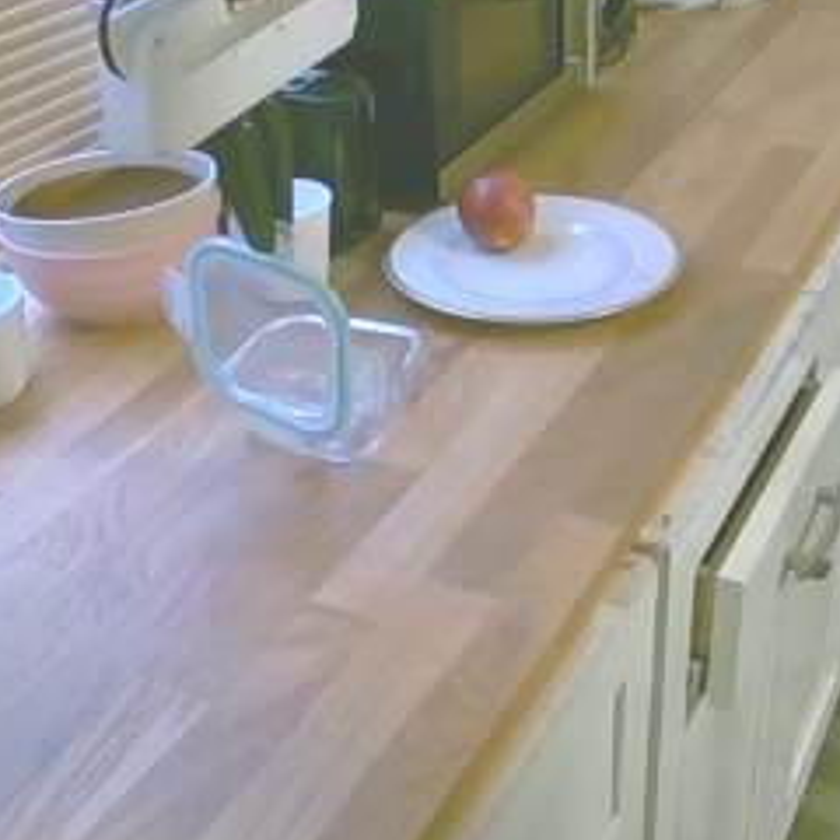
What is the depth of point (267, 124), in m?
0.806
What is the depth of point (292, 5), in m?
0.793
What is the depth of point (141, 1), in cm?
70.8
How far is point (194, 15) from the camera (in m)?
0.722
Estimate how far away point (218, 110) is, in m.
0.754
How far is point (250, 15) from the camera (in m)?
0.766
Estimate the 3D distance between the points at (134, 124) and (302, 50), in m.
0.136
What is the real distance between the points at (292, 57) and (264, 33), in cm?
3.1
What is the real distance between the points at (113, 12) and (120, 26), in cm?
0.8
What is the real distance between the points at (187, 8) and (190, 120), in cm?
5.9
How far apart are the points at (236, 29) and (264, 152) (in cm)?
8.1
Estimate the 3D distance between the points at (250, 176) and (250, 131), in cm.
2.9
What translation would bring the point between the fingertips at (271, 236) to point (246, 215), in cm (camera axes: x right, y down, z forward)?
-1.4, -1.2, -1.4
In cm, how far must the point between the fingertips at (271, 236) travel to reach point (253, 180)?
5.1
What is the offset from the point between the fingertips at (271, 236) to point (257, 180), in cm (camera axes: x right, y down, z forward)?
-0.6, -3.1, -4.1
